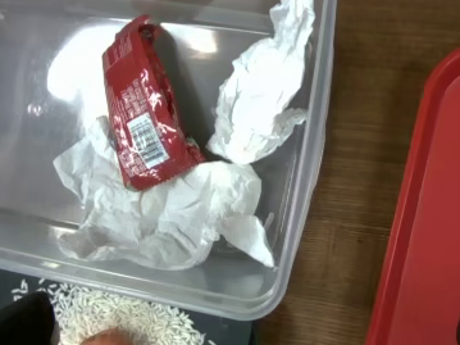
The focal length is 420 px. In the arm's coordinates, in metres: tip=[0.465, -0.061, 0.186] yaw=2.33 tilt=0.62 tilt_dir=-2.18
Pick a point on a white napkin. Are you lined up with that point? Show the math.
White napkin: at (253, 121)
Going straight down, the gripper lands at: (286, 274)
Gap right in the image: about -0.026 m
Gap up in the image: about 0.084 m
Image right, in the arm's axes = (cos(yaw), sin(yaw)) = (cos(2.33), sin(2.33)) = (-0.688, 0.725)
Image up, in the arm's axes = (-sin(yaw), cos(yaw)) = (-0.725, -0.688)
Move = gap right * image right + gap up * image up = -0.026 * (-0.688, 0.725) + 0.084 * (-0.725, -0.688) = (-0.043, -0.077) m
New position = tip + move = (0.465, -0.061) + (-0.043, -0.077) = (0.422, -0.138) m
Distance to move = sqrt((-0.043)^2 + (-0.077)^2) = 0.088 m
Lined up (within 0.02 m)? 0.088 >= 0.02, so no
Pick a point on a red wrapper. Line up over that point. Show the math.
Red wrapper: at (159, 154)
Going straight down, the gripper lands at: (286, 274)
Gap right in the image: about -0.086 m
Gap up in the image: about 0.065 m
Image right, in the arm's axes = (cos(yaw), sin(yaw)) = (cos(2.33), sin(2.33)) = (-0.688, 0.725)
Image up, in the arm's axes = (-sin(yaw), cos(yaw)) = (-0.725, -0.688)
Move = gap right * image right + gap up * image up = -0.086 * (-0.688, 0.725) + 0.065 * (-0.725, -0.688) = (0.012, -0.107) m
New position = tip + move = (0.465, -0.061) + (0.012, -0.107) = (0.477, -0.168) m
Distance to move = sqrt(0.012^2 + (-0.107)^2) = 0.108 m
Lined up already (within 0.02 m)? 0.108 >= 0.02, so no
